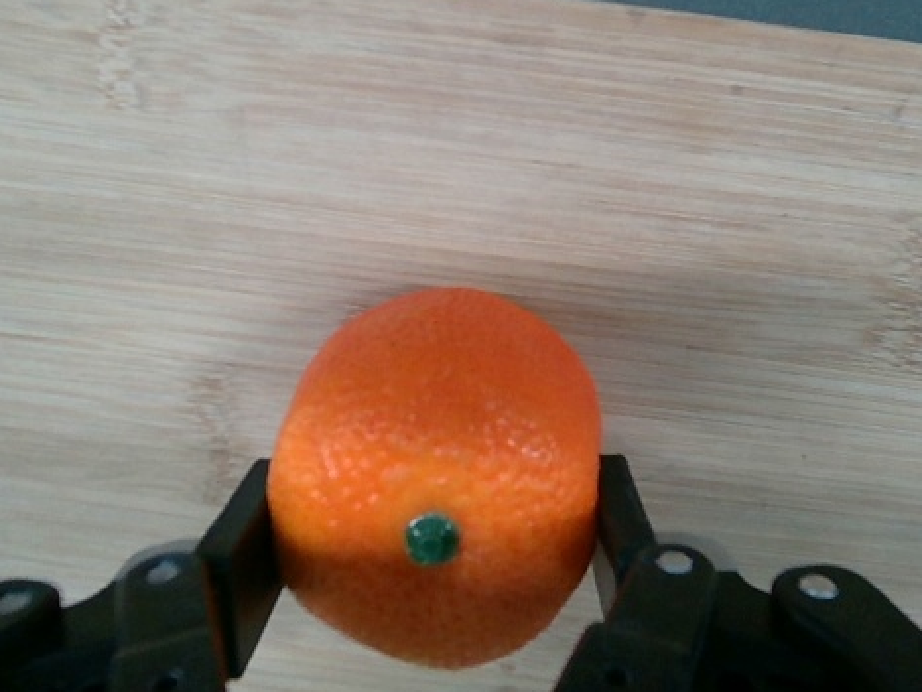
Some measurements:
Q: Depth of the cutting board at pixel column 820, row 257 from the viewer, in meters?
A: The cutting board at pixel column 820, row 257 sits about 0.171 meters away.
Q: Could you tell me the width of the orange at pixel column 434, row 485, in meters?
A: I'd estimate 0.058 meters.
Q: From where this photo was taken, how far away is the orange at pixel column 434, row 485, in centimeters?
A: Maybe 12.3 centimeters.
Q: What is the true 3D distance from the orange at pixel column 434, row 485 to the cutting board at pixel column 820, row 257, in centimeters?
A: Estimated: 10.2 centimeters.
